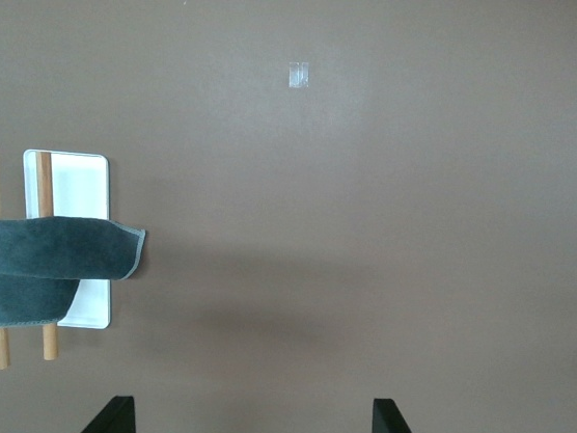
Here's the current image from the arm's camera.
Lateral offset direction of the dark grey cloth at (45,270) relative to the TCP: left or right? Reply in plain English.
The dark grey cloth at (45,270) lies to the gripper's left.

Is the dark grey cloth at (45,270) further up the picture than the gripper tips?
Yes.

